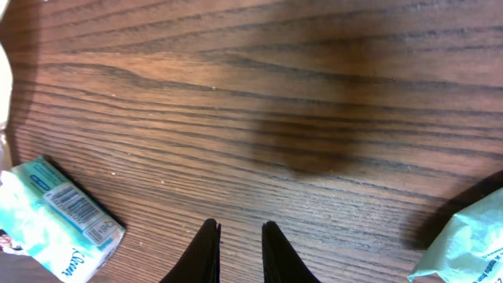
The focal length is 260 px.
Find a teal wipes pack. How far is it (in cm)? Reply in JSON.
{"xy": [67, 233], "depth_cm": 14.6}
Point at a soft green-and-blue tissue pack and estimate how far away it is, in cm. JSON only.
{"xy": [464, 255], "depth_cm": 8.5}
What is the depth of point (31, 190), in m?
0.148
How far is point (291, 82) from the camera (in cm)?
9.8
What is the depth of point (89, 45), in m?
0.124
